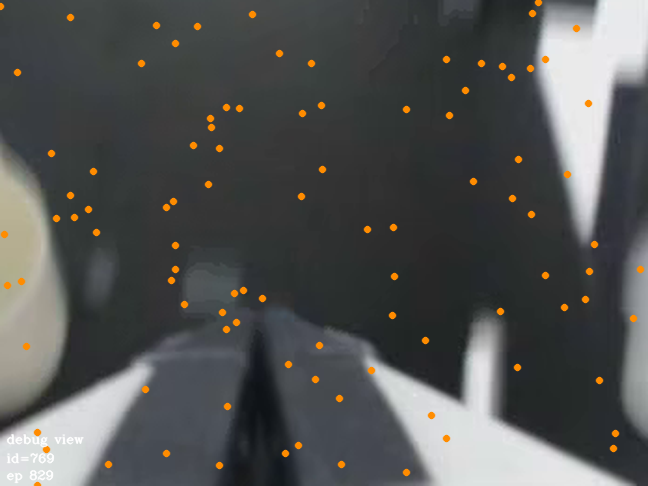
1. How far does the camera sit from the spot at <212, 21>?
47.8 cm.
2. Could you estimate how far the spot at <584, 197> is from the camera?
44.1 cm.
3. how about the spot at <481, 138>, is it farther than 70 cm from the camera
No.
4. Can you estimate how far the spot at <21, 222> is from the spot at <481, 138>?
17.5 cm.
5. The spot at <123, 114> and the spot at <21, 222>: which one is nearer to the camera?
The spot at <21, 222>.
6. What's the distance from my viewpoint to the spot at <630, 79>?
46.3 cm.
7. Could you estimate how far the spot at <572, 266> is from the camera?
42.9 cm.
